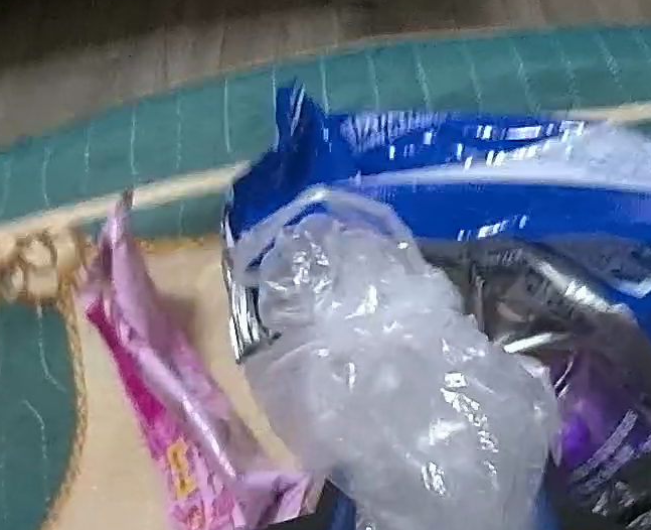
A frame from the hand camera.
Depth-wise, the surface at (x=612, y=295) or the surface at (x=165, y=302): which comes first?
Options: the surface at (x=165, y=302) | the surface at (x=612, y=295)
the surface at (x=612, y=295)
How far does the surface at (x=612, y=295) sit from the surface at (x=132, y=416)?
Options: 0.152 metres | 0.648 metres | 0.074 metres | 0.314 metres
0.152 metres
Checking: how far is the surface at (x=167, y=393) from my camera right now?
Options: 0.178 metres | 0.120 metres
0.178 metres
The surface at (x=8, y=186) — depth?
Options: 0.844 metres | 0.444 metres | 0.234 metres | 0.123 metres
0.234 metres
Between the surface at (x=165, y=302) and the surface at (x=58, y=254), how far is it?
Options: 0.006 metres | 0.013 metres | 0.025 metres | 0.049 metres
0.049 metres
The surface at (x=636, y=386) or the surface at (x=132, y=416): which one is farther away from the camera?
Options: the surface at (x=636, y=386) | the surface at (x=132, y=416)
the surface at (x=132, y=416)
